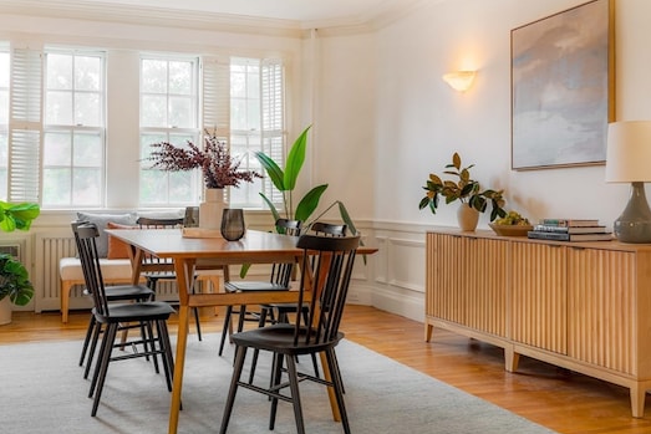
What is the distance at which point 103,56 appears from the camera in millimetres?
6760

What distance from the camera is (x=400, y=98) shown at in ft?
21.5

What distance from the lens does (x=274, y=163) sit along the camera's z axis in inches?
268

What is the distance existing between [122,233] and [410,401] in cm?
206

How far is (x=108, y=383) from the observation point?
3850 mm

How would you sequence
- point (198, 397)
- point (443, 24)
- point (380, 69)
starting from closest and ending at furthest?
1. point (198, 397)
2. point (443, 24)
3. point (380, 69)

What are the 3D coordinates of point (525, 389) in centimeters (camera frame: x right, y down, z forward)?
(112, 97, 389)

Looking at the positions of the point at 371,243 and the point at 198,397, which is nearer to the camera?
the point at 198,397

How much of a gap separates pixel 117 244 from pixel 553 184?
386cm

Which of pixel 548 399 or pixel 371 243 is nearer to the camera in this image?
pixel 548 399

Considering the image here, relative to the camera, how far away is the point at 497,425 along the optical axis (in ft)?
10.5

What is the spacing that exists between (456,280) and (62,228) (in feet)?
12.5

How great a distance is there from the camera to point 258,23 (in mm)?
7117

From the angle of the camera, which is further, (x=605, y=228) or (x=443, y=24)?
(x=443, y=24)

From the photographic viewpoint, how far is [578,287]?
373 centimetres

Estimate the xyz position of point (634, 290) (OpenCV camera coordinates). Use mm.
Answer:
(1493, 355, 3375)

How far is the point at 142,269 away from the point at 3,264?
2.10 m

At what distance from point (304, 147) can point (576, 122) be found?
9.86 feet

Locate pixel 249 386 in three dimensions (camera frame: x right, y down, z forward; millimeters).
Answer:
(-312, 693, 2802)

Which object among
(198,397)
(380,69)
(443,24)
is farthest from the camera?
(380,69)

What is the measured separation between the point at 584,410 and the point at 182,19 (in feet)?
17.4

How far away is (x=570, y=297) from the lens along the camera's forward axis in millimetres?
3779

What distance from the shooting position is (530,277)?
408cm
